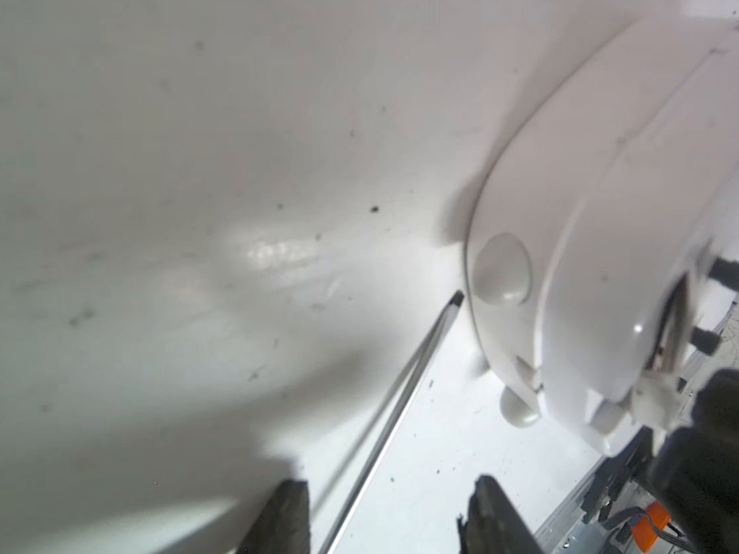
the spot at (146, 457) z distance from camera	71 mm
the spot at (524, 224) depth from viewpoint	86 mm
direct distance the spot at (557, 242)–the spot at (667, 474)	47 mm
straight-line distance the spot at (418, 414) to the spot at (472, 460)	58 mm
the spot at (146, 457) to the spot at (524, 224) dist	75 mm
the spot at (418, 414) depth	123 mm
camera depth of the spot at (39, 517)	64 mm
the spot at (557, 242) camera range	82 mm
